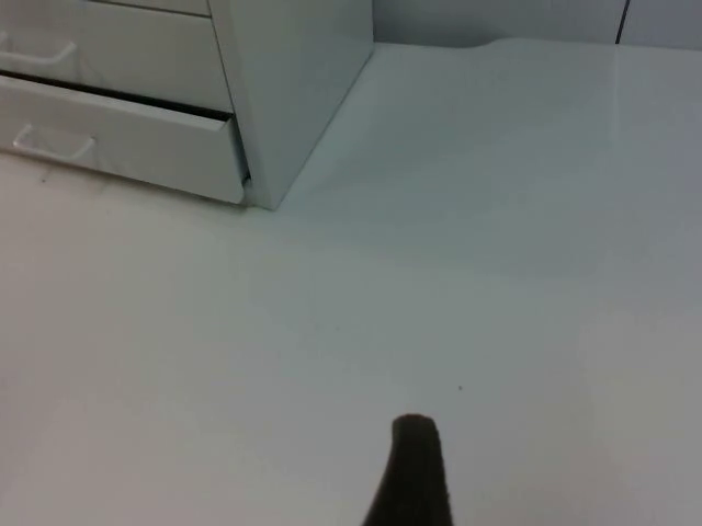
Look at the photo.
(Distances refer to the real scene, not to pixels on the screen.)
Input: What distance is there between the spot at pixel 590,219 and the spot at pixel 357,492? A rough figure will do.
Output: 29 cm
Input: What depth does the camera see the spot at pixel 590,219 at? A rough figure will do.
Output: 53 cm
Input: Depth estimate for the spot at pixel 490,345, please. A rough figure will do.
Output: 46 cm
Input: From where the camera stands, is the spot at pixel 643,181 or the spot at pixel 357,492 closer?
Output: The spot at pixel 357,492
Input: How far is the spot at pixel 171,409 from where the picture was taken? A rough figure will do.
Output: 45 cm
